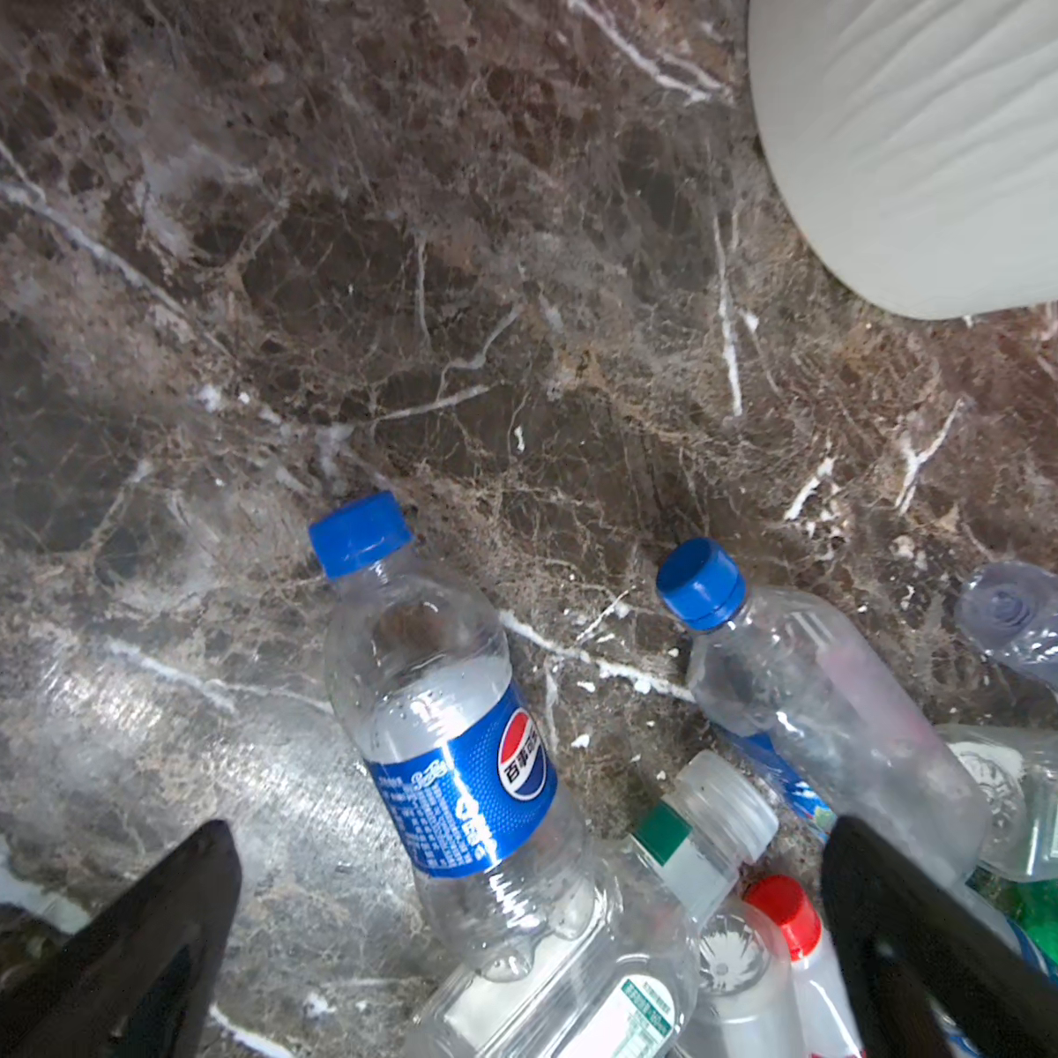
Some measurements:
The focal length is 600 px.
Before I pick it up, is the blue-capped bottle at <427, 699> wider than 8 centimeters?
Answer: no
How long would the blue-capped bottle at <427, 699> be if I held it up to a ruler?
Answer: Probably 14.8 centimeters.
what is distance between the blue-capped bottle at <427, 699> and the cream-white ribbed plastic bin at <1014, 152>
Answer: ~25.1 centimeters
